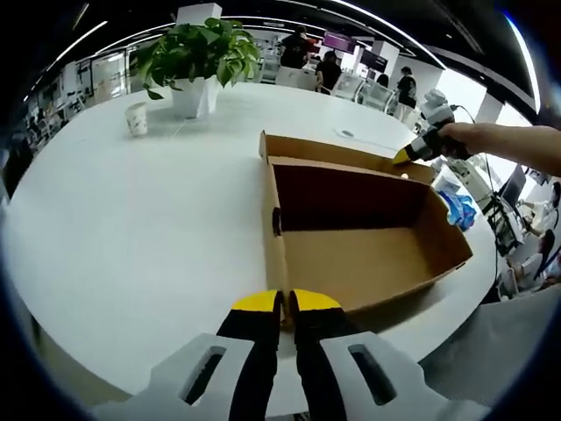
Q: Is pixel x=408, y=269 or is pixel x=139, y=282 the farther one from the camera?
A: pixel x=408, y=269
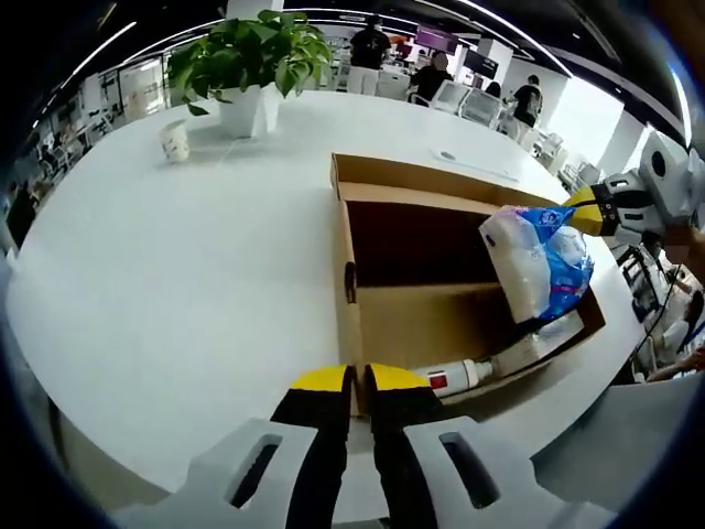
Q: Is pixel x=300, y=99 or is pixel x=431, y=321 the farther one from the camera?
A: pixel x=300, y=99
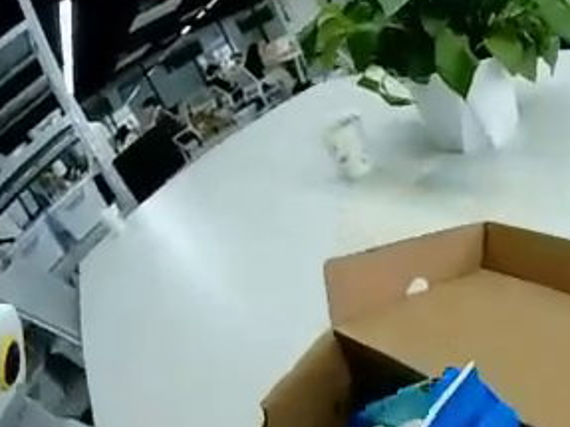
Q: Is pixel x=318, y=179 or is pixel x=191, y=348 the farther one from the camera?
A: pixel x=318, y=179
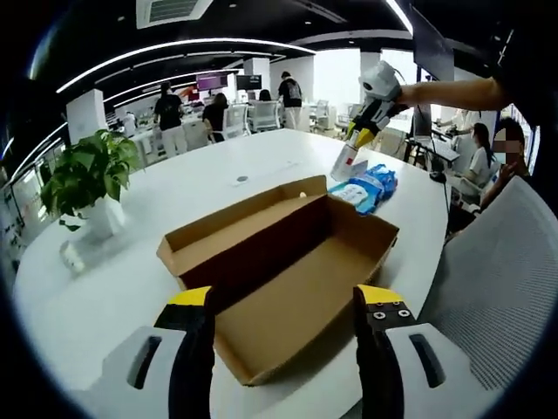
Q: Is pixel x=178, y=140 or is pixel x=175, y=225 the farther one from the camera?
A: pixel x=178, y=140
